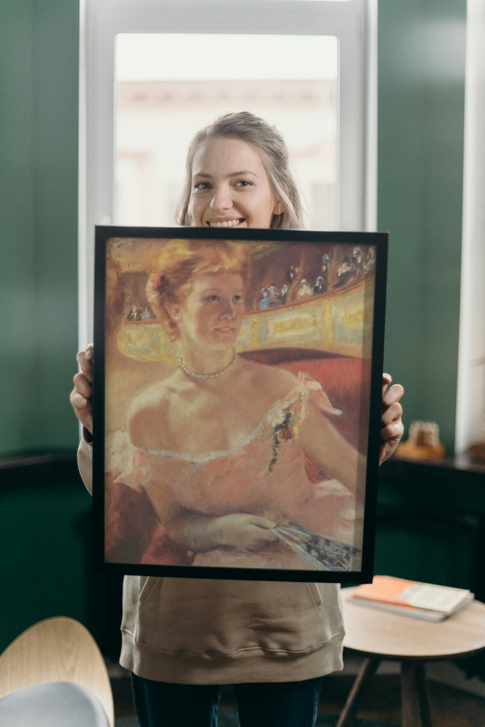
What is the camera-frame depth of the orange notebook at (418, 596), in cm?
194.1
